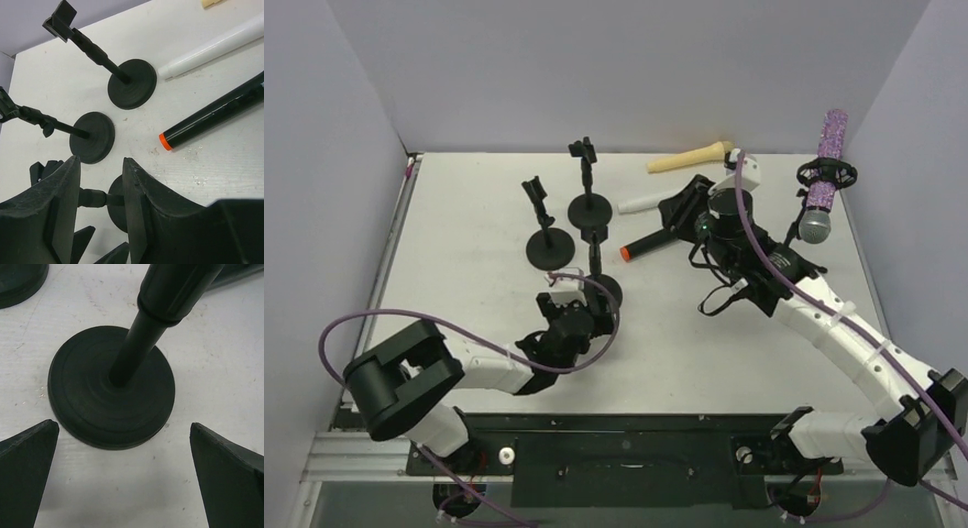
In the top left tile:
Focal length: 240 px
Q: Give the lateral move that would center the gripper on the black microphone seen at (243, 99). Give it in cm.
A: Something like 20.3 cm to the right.
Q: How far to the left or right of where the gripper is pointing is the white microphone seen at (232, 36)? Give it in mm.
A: Should be 208 mm to the right.
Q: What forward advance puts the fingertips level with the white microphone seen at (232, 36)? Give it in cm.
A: The white microphone seen at (232, 36): 28.0 cm.
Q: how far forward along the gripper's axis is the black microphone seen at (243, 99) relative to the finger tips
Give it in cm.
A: 17.4 cm ahead.
